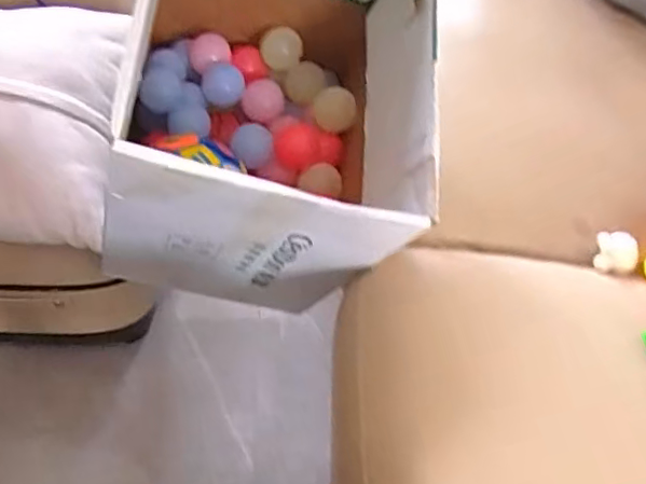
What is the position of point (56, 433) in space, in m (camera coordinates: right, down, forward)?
(-0.418, 0.301, 0.922)

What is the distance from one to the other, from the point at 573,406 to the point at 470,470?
0.101 metres

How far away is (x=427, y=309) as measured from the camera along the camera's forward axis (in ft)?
1.975

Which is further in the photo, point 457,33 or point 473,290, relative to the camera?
point 457,33

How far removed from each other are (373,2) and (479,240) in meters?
0.303

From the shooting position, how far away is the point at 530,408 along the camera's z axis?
0.551m

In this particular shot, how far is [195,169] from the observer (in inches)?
19.18

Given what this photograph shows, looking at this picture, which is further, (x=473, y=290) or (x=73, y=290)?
(x=73, y=290)

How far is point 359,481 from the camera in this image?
52.2 cm

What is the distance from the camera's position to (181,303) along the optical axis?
1320 mm

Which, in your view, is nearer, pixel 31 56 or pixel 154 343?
pixel 31 56

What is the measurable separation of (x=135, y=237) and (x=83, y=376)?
0.409 m

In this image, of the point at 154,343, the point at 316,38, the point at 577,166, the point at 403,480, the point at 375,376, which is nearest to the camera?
the point at 403,480

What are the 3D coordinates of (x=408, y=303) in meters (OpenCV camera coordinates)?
(0.076, 0.058, 0.608)

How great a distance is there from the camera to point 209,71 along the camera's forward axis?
31.15 inches

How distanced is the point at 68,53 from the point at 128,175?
0.388m

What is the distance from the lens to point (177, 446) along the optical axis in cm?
94.2

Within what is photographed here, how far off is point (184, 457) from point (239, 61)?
594 mm

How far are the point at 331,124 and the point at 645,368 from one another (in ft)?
1.400

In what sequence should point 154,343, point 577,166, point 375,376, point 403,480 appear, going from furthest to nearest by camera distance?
1. point 154,343
2. point 577,166
3. point 375,376
4. point 403,480

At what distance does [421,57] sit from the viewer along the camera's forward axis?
2.051ft

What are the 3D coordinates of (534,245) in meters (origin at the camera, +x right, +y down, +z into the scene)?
(0.216, 0.004, 0.698)

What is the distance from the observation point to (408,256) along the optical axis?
63.7 cm
